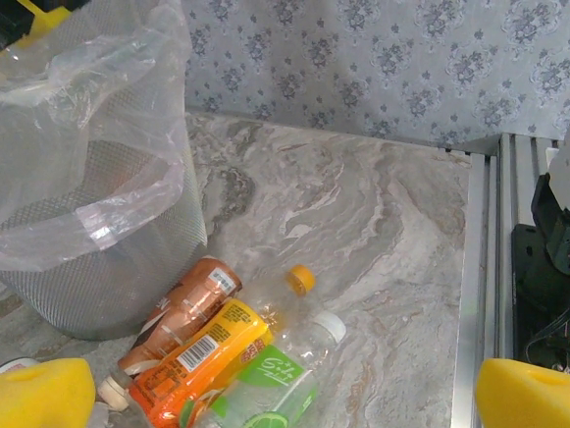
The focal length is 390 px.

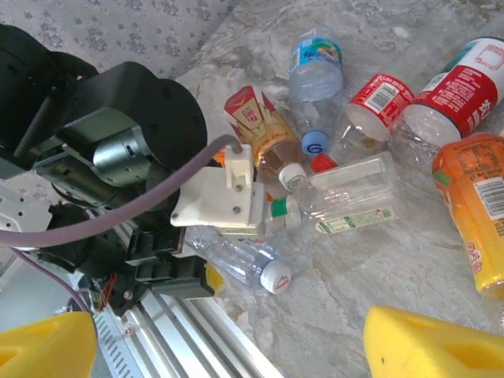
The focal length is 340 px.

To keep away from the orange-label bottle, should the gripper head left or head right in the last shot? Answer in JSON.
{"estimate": "left"}
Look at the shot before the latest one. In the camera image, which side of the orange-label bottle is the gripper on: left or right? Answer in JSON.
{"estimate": "right"}
